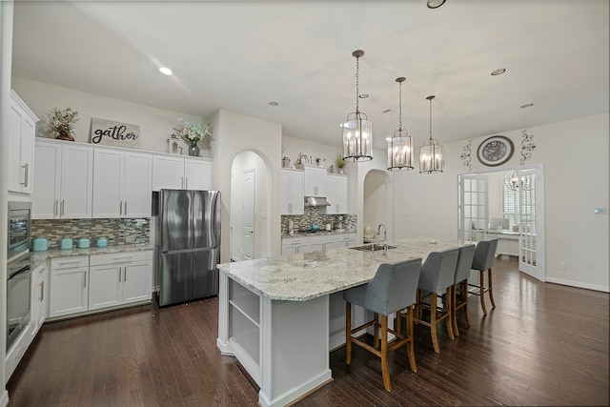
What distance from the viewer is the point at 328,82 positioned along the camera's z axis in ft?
10.5

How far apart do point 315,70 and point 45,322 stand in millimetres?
4140

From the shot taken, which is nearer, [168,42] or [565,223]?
[565,223]

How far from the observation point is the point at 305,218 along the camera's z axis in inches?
237

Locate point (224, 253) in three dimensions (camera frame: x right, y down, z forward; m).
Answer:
(-1.28, 0.79, 4.19)

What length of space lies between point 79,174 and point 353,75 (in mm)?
3561

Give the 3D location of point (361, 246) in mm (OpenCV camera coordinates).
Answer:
(784, 593, 3652)

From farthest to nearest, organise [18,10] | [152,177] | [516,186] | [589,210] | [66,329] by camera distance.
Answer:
1. [516,186]
2. [152,177]
3. [66,329]
4. [18,10]
5. [589,210]

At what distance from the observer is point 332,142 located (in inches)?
245

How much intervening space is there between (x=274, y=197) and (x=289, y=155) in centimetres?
139

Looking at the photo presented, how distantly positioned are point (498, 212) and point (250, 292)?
7454mm

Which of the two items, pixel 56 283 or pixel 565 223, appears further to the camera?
pixel 56 283

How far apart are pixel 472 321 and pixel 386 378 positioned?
1753mm

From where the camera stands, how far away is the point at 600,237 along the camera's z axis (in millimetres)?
604

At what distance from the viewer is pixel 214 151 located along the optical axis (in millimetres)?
4270

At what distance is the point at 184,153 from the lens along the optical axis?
4.32 m

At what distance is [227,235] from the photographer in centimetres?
425

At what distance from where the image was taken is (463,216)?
5.83 meters

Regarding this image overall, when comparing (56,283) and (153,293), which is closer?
(56,283)

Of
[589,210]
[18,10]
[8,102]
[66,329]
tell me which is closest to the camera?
[589,210]

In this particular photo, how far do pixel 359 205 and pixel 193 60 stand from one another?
4652mm

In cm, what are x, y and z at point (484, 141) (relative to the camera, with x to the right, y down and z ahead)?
(346, -119, 508)

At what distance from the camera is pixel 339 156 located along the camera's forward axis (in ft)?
21.6
